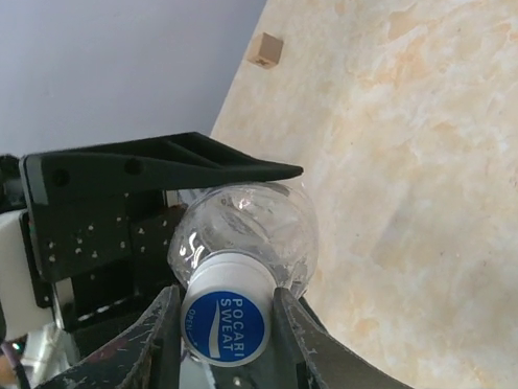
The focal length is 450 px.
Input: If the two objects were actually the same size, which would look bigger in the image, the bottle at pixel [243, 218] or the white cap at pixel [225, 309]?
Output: the white cap
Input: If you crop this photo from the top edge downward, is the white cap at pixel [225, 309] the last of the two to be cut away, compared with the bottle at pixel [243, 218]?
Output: yes
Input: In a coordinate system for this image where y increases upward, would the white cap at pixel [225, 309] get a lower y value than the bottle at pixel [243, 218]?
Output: yes
